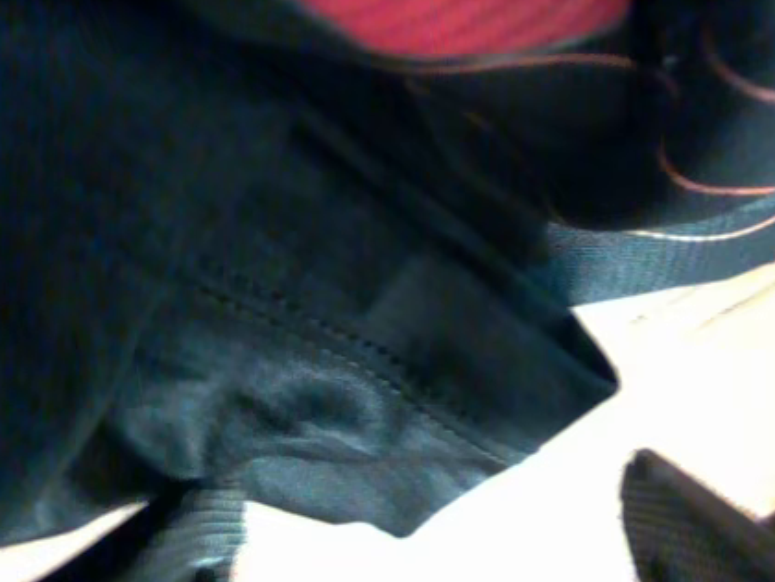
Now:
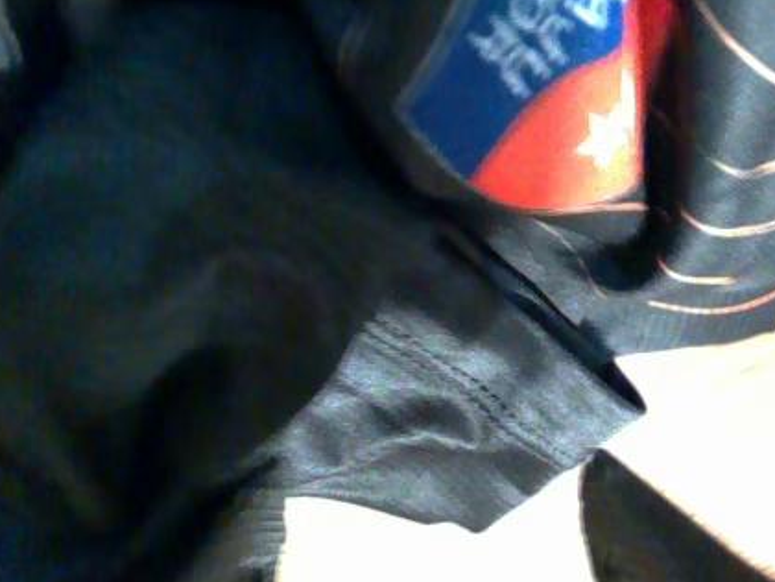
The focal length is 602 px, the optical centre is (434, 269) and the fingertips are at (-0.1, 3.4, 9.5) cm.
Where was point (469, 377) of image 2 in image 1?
[373, 348]
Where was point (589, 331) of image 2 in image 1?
[544, 273]
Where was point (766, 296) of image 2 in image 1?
out of view
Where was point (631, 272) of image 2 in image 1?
[613, 181]
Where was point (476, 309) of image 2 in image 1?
[378, 253]
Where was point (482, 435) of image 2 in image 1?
[394, 423]
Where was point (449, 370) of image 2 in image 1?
[344, 340]
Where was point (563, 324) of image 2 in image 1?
[505, 267]
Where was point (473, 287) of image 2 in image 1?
[374, 221]
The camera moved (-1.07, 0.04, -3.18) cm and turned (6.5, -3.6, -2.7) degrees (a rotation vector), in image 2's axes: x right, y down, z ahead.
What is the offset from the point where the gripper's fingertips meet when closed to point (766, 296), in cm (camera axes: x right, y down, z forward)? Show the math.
Match in image 1: out of view, so can't triangulate
Depth ≈ 12.1 cm
Right of the camera = (x − centre x) × depth ÷ focal length = (766 − 434) × 12.1 ÷ 602 = 6.7 cm
Down from the camera = (y − centre y) × depth ÷ focal length = (296 − 269) × 12.1 ÷ 602 = 0.5 cm
From the fingertips = (right, down, depth) − fingertips = (6.7, 0.5, 12.1) − (-0.1, 3.4, 9.5) = (6.8, -2.9, 2.6) cm
If I closed now, would that point be between the fingertips? no
